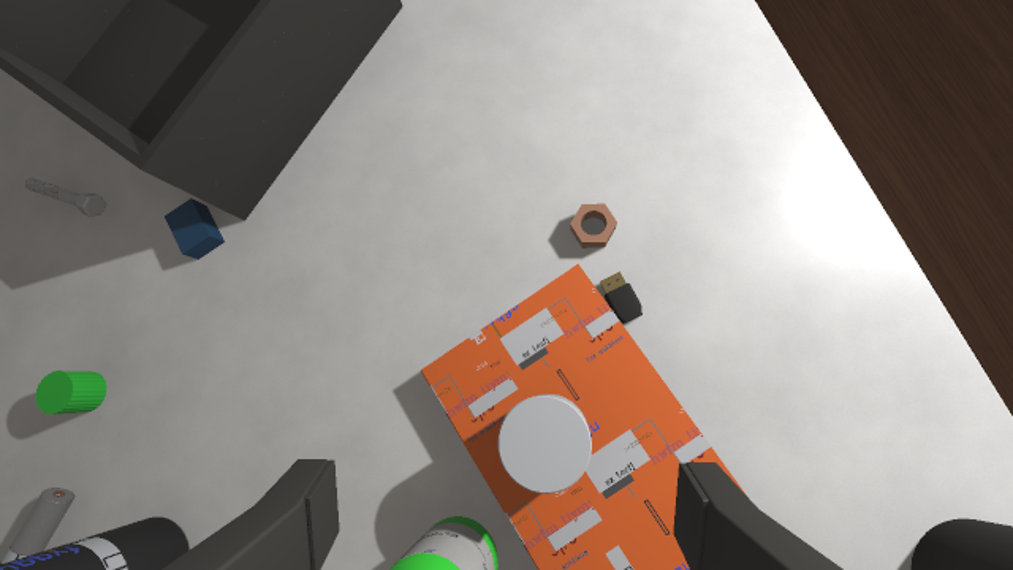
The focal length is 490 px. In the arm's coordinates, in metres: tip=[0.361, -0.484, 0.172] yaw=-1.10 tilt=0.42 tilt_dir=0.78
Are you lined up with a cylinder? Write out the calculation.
Cylinder: pixel (545, 444)
Going straight down, the gripper lands at: (534, 451)
Error right in the picture ≈ 0.006 m
Error up in the picture ≈ 0.003 m
Picture right, in the arm's axes = (cos(yaw), sin(yaw)) = (cos(-1.10), sin(-1.10)) = (0.454, -0.891)
Picture up, in the arm's axes = (-sin(yaw), cos(yaw)) = (0.891, 0.454)
Move = error right * picture right + error up * picture up = 0.006 * (0.454, -0.891) + 0.003 * (0.891, 0.454) = (0.005, -0.004) m
Target = tip + move = (0.361, -0.484) + (0.005, -0.004) = (0.366, -0.488) m
Length of the move = sqrt(0.005^2 + (-0.004)^2) = 0.006 m
Lined up (within 0.02 m)? 0.006 < 0.02, so yes
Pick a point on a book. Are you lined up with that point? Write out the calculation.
Book: pixel (616, 409)
Going straight down, the gripper lands at: (534, 451)
Error right in the picture ≈ 0.044 m
Error up in the picture ≈ 0.018 m
Picture right, in the arm's axes = (cos(yaw), sin(yaw)) = (cos(-1.10), sin(-1.10)) = (0.454, -0.891)
Picture up, in the arm's axes = (-sin(yaw), cos(yaw)) = (0.891, 0.454)
Move = error right * picture right + error up * picture up = 0.044 * (0.454, -0.891) + 0.018 * (0.891, 0.454) = (0.036, -0.031) m
Target = tip + move = (0.361, -0.484) + (0.036, -0.031) = (0.397, -0.515) m
Length of the move = sqrt(0.036^2 + (-0.031)^2) = 0.048 m
Lined up (within 0.02 m)? 0.048 >= 0.02, so no
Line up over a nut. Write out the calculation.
Nut: pixel (592, 212)
Going straight down, the gripper lands at: (534, 451)
Error right in the picture ≈ 0.034 m
Error up in the picture ≈ 0.142 m
Picture right, in the arm's axes = (cos(yaw), sin(yaw)) = (cos(-1.10), sin(-1.10)) = (0.454, -0.891)
Picture up, in the arm's axes = (-sin(yaw), cos(yaw)) = (0.891, 0.454)
Move = error right * picture right + error up * picture up = 0.034 * (0.454, -0.891) + 0.142 * (0.891, 0.454) = (0.142, 0.034) m
Target = tip + move = (0.361, -0.484) + (0.142, 0.034) = (0.503, -0.450) m
Length of the move = sqrt(0.142^2 + 0.034^2) = 0.146 m
Lined up to begin with (within 0.02 m)? 0.146 >= 0.02, so no
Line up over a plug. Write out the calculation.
Plug: pixel (621, 298)
Going straight down, the gripper lands at: (534, 451)
Error right in the picture ≈ 0.050 m
Error up in the picture ≈ 0.086 m
Picture right, in the arm's axes = (cos(yaw), sin(yaw)) = (cos(-1.10), sin(-1.10)) = (0.454, -0.891)
Picture up, in the arm's axes = (-sin(yaw), cos(yaw)) = (0.891, 0.454)
Move = error right * picture right + error up * picture up = 0.050 * (0.454, -0.891) + 0.086 * (0.891, 0.454) = (0.099, -0.006) m
Target = tip + move = (0.361, -0.484) + (0.099, -0.006) = (0.460, -0.490) m
Length of the move = sqrt(0.099^2 + (-0.006)^2) = 0.099 m
Lined up to begin with (within 0.02 m)? 0.099 >= 0.02, so no
